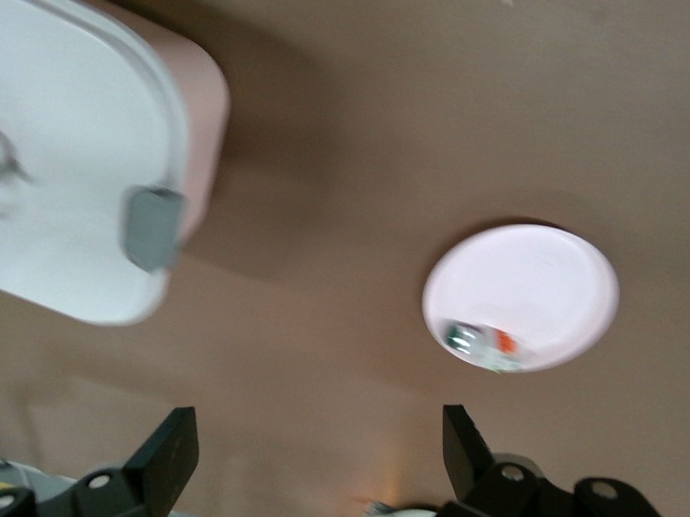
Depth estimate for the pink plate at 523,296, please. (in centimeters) 44.3 centimeters.
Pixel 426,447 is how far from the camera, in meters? 0.595 meters.
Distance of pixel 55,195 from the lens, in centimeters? 28.4 centimeters.
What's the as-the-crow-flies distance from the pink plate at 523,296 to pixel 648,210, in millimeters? 139 millimeters.
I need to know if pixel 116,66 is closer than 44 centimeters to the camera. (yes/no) Yes.
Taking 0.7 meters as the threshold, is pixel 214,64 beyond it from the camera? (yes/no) No.
